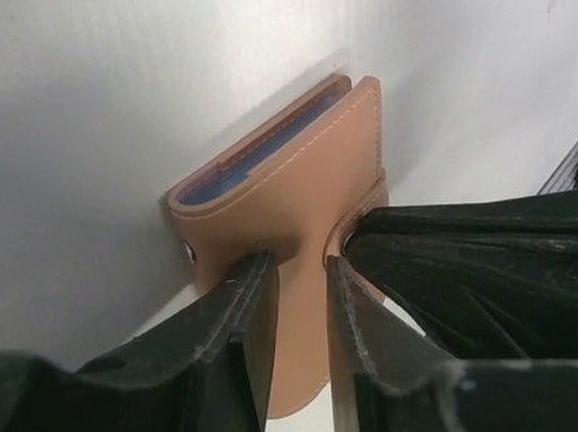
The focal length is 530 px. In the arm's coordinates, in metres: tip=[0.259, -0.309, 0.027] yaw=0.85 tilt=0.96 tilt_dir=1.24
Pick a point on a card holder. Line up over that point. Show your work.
Card holder: at (281, 191)
Where the gripper would land: (281, 252)
Error right in the image ≈ 0.000 m
Error up in the image ≈ 0.021 m
Image right, in the arm's axes = (cos(yaw), sin(yaw)) = (cos(0.85), sin(0.85)) = (0.660, 0.751)
Image up, in the arm's axes = (-sin(yaw), cos(yaw)) = (-0.751, 0.660)
Move = error right × image right + error up × image up = 0.000 × (0.660, 0.751) + 0.021 × (-0.751, 0.660) = (-0.016, 0.014) m
Target = tip + move = (0.259, -0.309) + (-0.016, 0.014) = (0.243, -0.295) m
Distance to move = √((-0.016)² + 0.014²) = 0.021 m
Lined up before the move (within 0.02 m)? 0.021 ≥ 0.02, so no
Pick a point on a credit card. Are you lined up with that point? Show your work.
Credit card: at (267, 150)
Where the gripper would land: (281, 252)
Error right in the image ≈ 0.006 m, after correcting for the viewing angle (in raw pixels, the point is left of the landing spot)
Error up in the image ≈ 0.028 m
Image right, in the arm's axes = (cos(yaw), sin(yaw)) = (cos(0.85), sin(0.85)) = (0.660, 0.751)
Image up, in the arm's axes = (-sin(yaw), cos(yaw)) = (-0.751, 0.660)
Move = error right × image right + error up × image up = 0.006 × (0.660, 0.751) + 0.028 × (-0.751, 0.660) = (-0.017, 0.023) m
Target = tip + move = (0.259, -0.309) + (-0.017, 0.023) = (0.242, -0.286) m
Distance to move = √((-0.017)² + 0.023²) = 0.029 m
Lined up (within 0.02 m)? 0.029 ≥ 0.02, so no
